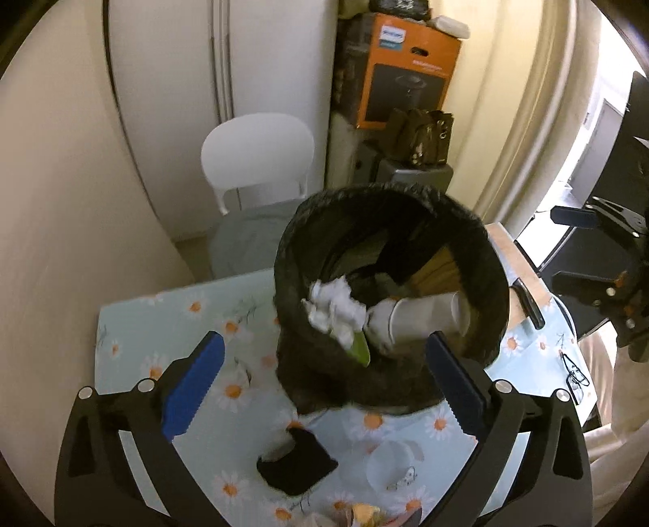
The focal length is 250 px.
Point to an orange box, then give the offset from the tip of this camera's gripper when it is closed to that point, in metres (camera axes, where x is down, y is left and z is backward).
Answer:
(406, 69), offset (-0.807, -0.327, -0.598)

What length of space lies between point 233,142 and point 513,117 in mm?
1012

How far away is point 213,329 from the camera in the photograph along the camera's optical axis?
353 millimetres

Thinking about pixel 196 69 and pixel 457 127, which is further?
pixel 457 127

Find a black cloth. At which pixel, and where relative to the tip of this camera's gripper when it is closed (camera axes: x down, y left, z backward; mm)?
(296,458), offset (179, 30, -82)

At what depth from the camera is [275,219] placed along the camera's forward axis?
0.91 m

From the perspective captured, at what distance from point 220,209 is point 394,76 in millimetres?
888

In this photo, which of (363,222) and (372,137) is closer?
(363,222)

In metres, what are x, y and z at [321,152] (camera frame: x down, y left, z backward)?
(-0.609, 0.011, -1.274)

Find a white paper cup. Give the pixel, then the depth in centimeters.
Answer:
[422,320], 28.2 centimeters

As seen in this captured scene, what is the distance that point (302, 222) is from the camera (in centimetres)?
25.8

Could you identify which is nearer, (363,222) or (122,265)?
(363,222)

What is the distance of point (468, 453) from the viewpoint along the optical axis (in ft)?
0.80

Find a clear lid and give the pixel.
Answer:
(390,458)

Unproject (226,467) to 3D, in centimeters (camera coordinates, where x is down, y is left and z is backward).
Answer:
(26.8, 12.7, -22.7)

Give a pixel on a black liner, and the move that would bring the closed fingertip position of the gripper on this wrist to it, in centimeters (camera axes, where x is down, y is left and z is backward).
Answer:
(489, 260), offset (-3.9, -18.8, -10.8)

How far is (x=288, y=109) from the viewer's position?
101.6 centimetres

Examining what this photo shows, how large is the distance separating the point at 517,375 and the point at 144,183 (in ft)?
5.18

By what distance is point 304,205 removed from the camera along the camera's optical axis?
25.8 cm

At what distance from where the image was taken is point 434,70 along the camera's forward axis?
0.74 metres

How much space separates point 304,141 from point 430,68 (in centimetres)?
64.2

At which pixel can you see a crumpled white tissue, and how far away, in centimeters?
[335, 308], 32.2 centimeters

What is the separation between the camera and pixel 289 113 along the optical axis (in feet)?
3.40
